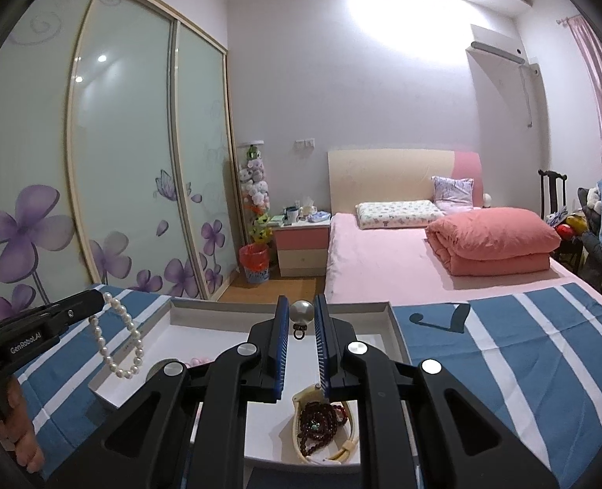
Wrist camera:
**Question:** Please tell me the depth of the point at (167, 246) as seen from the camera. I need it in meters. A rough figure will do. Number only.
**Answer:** 1.30

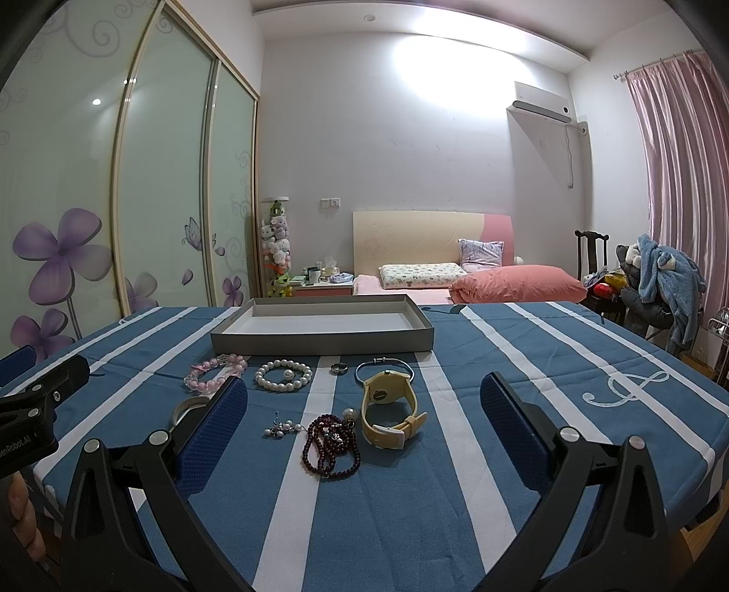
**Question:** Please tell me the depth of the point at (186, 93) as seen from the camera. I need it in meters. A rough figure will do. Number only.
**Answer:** 1.06

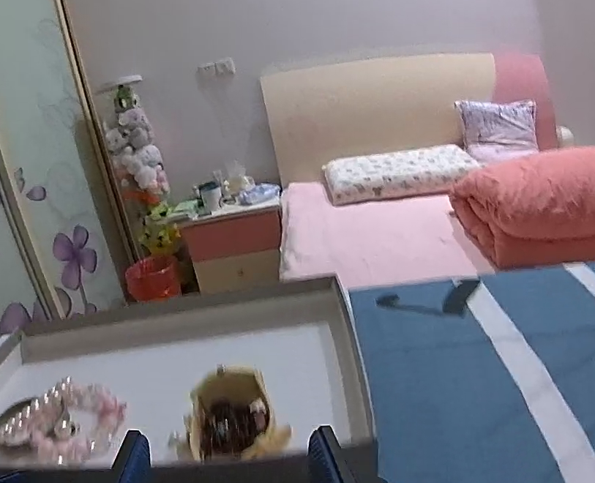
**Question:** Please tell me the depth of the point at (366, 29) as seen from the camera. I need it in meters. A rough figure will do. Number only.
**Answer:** 2.03

